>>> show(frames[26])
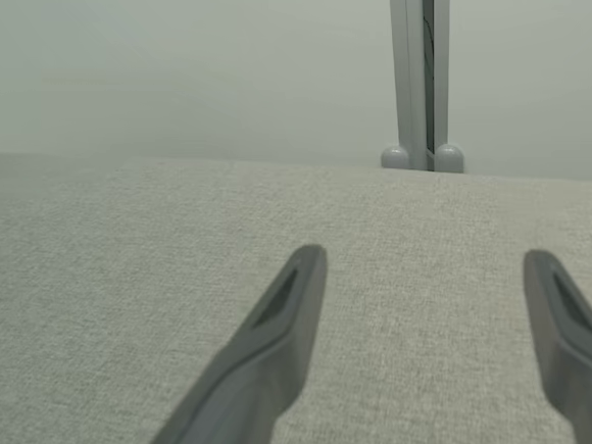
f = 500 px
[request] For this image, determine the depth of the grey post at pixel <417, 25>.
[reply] Close to 55.0 centimeters.
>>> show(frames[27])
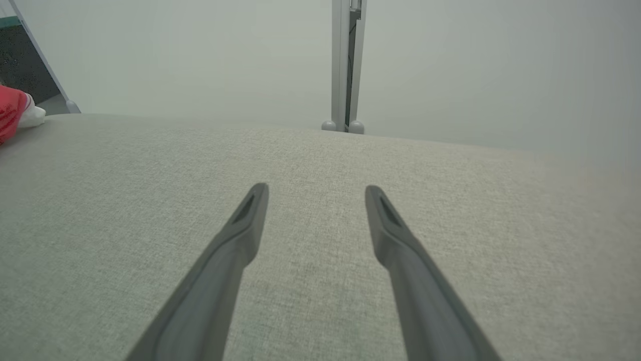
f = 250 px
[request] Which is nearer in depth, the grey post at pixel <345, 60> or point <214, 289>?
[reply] point <214, 289>
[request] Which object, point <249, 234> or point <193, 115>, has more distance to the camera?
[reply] Point <193, 115> is deeper.
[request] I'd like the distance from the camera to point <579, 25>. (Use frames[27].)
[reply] Around 39.1 centimeters.
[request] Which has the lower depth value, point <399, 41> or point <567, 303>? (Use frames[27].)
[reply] Should be point <567, 303>.
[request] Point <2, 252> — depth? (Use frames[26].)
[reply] It's roughly 32.0 centimeters from the lens.
